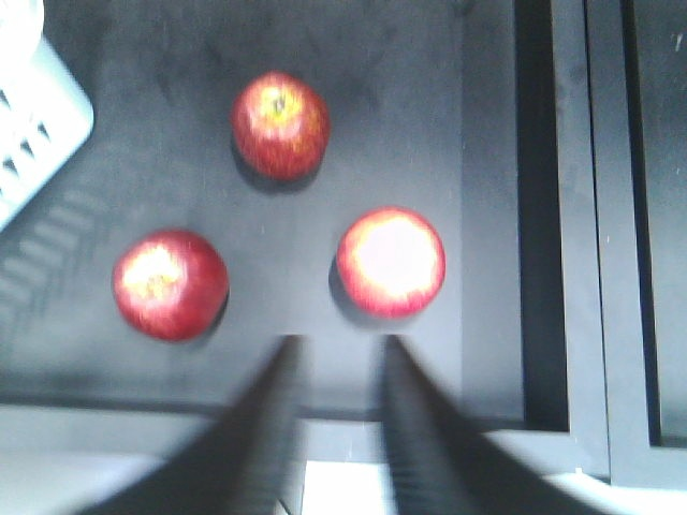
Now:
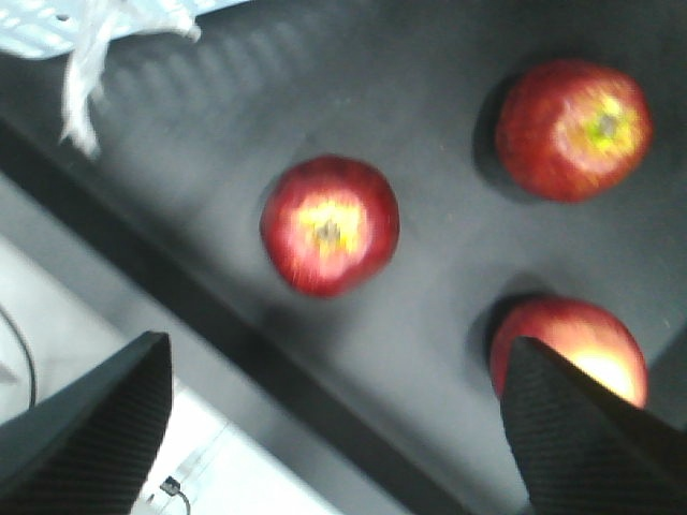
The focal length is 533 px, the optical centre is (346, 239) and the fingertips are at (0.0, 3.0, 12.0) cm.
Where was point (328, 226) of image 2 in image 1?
[153, 276]
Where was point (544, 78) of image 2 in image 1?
[234, 107]
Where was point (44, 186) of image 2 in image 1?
out of view
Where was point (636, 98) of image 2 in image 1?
[280, 77]
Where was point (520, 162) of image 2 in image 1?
[259, 161]
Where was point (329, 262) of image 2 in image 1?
[166, 295]
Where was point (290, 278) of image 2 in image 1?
[152, 327]
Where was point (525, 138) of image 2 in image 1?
[248, 145]
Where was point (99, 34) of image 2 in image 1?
out of view
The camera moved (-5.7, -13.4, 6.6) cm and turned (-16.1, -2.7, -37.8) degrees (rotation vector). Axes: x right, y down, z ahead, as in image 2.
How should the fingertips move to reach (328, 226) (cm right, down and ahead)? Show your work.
In image 1: (153, 276)
Lens distortion: small
Without the rotation = (153, 276) rotated by (16.1, 2.7, 37.8) degrees = (238, 11)
Shift in y = 11 - 226 = -215 px
Pixels from centre = 11 - 239 = -228 px
Depth = (focal length * move down - pixels from centre * move ahead) / shift = (533 * (-13.4) - (-228) * 6.6) / (-215) = (-7142.2 - (-1504.8)) / (-215) = -5637.4 / (-215) = 26.2 cm
Right of the camera = (x - centre x) * depth / focal length = (328 - 346) * 26.2 / 533 = -0.9 cm
Down from the camera = (y - centre y) * depth / focal length = (226 - 239) * 26.2 / 533 = -0.6 cm
Offset = (right, down, depth) - fingertips = (-0.9, -0.6, 26.2) - (0.0, 3.0, 12.0) = (-0.9, -3.6, 14.2) cm
Would the fingertips close on that exact spot? no
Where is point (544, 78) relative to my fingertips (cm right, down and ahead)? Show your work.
In image 1: (234, 107)
Lens distortion: small
Without the rotation = (234, 107) rotated by (16.1, 2.7, 37.8) degrees = (415, -97)
Shift in y = -97 - 78 = -175 px
Pixels from centre = -97 - 239 = -336 px
Depth = (focal length * move down - pixels from centre * move ahead) / shift = (533 * (-13.4) - (-336) * 6.6) / (-175) = (-7142.2 - (-2217.6)) / (-175) = -4924.6 / (-175) = 28.1 cm
Right of the camera ≈ 10.3 cm
Down from the camera ≈ -8.4 cm
Offset = (right, down, depth) - fingertips = (10.3, -8.4, 28.1) - (0.0, 3.0, 12.0) = (10.3, -11.4, 16.1) cm
Would the fingertips close on that exact spot? no
